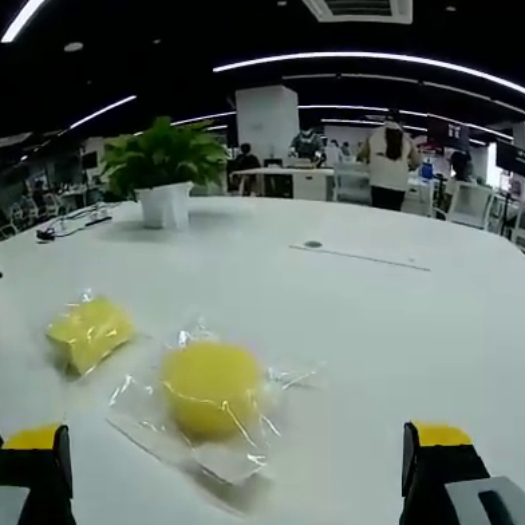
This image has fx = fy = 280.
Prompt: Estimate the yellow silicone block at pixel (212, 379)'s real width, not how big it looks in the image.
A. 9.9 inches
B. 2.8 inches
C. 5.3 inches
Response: B. 2.8 inches

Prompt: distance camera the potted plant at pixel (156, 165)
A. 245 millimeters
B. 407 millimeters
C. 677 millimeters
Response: C. 677 millimeters

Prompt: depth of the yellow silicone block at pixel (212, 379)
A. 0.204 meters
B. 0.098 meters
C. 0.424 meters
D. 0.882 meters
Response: A. 0.204 meters

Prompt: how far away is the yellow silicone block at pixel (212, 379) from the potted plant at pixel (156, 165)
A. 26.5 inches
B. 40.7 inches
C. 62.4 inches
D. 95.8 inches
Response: A. 26.5 inches

